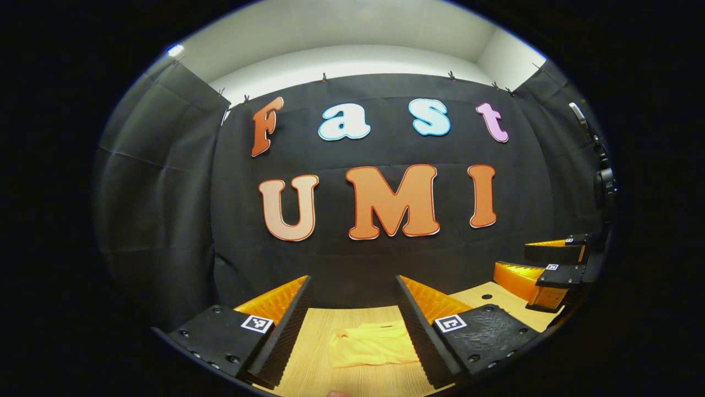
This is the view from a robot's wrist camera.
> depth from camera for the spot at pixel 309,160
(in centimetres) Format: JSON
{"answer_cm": 74.3}
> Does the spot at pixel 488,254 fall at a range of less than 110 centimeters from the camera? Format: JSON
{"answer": true}
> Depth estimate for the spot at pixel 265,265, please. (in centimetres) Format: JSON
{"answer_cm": 72.1}
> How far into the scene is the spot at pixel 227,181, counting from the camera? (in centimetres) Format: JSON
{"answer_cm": 74.8}
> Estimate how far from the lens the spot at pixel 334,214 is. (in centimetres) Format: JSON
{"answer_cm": 71.0}
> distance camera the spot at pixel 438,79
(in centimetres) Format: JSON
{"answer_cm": 68.9}
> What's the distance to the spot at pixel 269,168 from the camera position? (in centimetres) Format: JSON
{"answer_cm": 76.6}
